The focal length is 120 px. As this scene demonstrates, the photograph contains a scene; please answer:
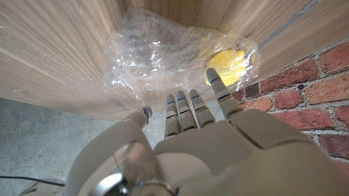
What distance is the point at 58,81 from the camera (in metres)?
0.187

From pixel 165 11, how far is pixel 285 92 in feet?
1.737

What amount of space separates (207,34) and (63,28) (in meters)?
0.153

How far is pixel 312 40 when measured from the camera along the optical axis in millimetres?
264

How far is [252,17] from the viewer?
5.97 inches

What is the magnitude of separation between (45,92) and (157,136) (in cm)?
59.2

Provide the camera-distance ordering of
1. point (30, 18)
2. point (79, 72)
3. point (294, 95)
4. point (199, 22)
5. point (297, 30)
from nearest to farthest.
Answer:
point (30, 18)
point (199, 22)
point (79, 72)
point (297, 30)
point (294, 95)

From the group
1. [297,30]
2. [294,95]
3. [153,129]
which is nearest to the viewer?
[297,30]

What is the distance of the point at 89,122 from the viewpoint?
0.716m

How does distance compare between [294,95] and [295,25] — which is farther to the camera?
[294,95]

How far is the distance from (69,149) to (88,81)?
2.266ft

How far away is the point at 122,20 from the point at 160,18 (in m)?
0.037

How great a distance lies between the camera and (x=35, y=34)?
0.355 feet

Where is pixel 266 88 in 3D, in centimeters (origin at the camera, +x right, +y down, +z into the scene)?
(39.6, -4.8, 50.5)

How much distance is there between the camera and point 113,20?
11.3cm

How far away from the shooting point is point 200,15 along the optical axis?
0.130 m

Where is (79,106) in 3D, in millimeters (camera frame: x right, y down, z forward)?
(-248, 14, 325)

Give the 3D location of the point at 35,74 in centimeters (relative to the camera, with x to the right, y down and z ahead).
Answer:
(-17.9, -3.2, 15.9)

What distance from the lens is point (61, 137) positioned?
26.75 inches

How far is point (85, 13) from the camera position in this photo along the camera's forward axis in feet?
0.333

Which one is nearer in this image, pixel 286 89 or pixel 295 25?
pixel 295 25

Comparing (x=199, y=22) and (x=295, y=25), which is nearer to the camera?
(x=199, y=22)

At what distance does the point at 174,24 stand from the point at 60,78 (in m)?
0.182
